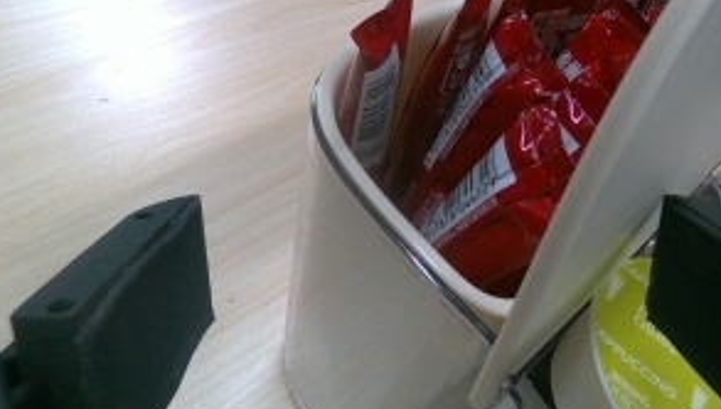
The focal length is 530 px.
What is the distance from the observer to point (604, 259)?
0.285ft

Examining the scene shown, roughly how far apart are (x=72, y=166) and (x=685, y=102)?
0.870ft

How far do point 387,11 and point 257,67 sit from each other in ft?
0.790

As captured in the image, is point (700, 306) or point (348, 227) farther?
point (348, 227)

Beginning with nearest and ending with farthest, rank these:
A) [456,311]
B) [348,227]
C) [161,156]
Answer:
[456,311] < [348,227] < [161,156]

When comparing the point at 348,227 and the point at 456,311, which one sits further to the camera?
the point at 348,227

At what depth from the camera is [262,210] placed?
265 mm

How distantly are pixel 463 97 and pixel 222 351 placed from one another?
14.9 cm

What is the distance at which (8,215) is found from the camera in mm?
236

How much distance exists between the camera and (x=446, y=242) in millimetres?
115

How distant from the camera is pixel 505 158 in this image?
10.2cm

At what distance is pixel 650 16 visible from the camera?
172 millimetres

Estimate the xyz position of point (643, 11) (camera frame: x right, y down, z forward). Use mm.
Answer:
(96, -65, 175)

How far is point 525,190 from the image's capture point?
0.099 meters

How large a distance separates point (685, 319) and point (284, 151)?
0.769 ft

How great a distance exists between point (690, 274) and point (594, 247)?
0.70 inches

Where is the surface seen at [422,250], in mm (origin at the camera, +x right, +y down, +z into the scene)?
(11, 8, 98)

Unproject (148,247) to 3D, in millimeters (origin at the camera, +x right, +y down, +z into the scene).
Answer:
(-30, 6, 77)

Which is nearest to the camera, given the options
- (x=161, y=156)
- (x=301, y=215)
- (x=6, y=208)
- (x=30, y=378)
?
(x=30, y=378)

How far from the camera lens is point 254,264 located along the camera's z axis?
0.245 meters

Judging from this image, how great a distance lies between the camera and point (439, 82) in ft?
0.430

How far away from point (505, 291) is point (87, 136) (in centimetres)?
23.8

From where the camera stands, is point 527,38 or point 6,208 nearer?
point 527,38
